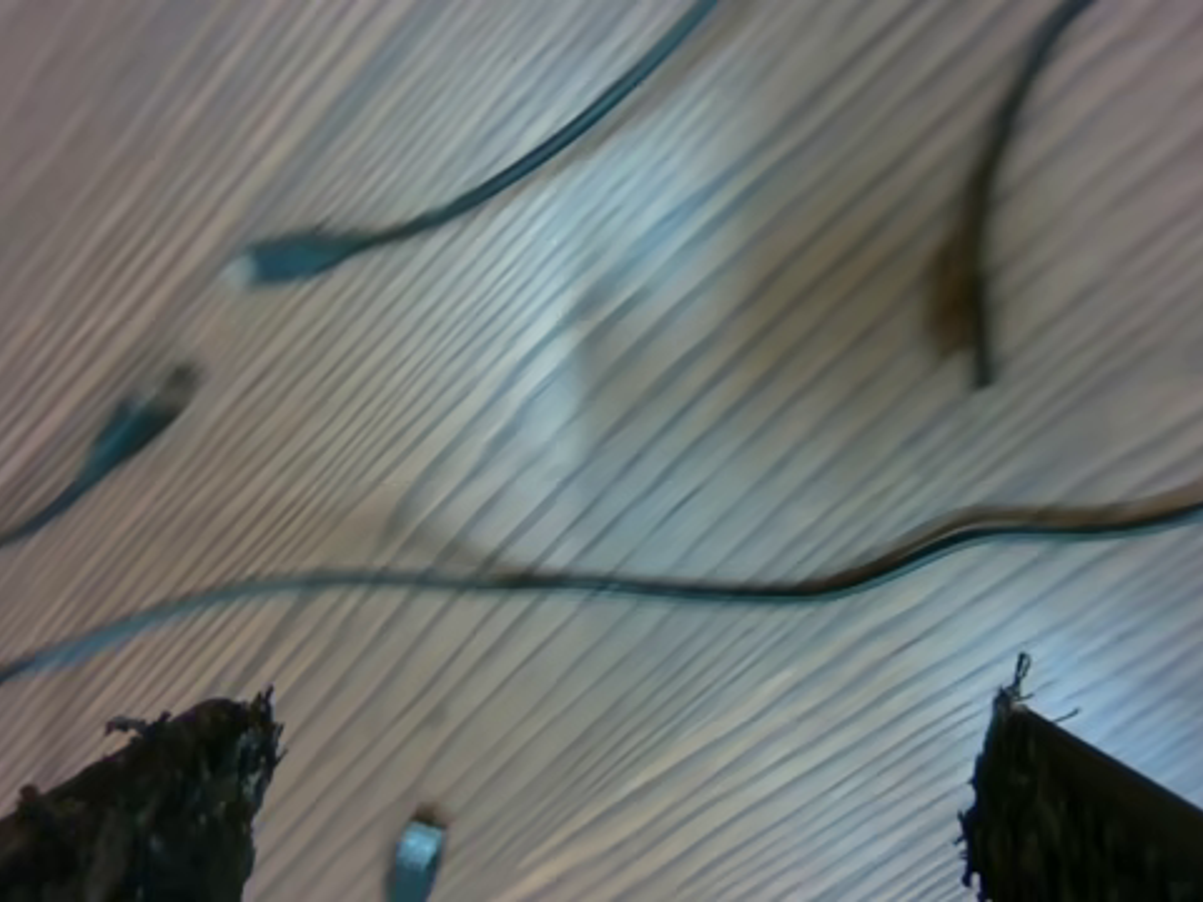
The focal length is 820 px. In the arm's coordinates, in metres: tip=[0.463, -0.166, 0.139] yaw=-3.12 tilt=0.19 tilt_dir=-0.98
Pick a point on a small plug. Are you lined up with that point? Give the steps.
Small plug: at (289, 259)
Where the gripper would land: (683, 437)
Error right in the image ~ -0.113 m
Error up in the image ~ 0.048 m
Image right, in the arm's axes = (cos(yaw), sin(yaw)) = (cos(-3.12), sin(-3.12)) = (-1.000, -0.022)
Image up, in the arm's axes = (-sin(yaw), cos(yaw)) = (0.022, -1.000)
Move = error right * image right + error up * image up = -0.113 * (-1.000, -0.022) + 0.048 * (0.022, -1.000) = (0.114, -0.046) m
New position = tip + move = (0.463, -0.166) + (0.114, -0.046) = (0.577, -0.212) m
Length of the move = sqrt(0.114**2 + (-0.046)**2) = 0.123 m
Lined up (within 0.02 m)? 0.123 >= 0.02, so no
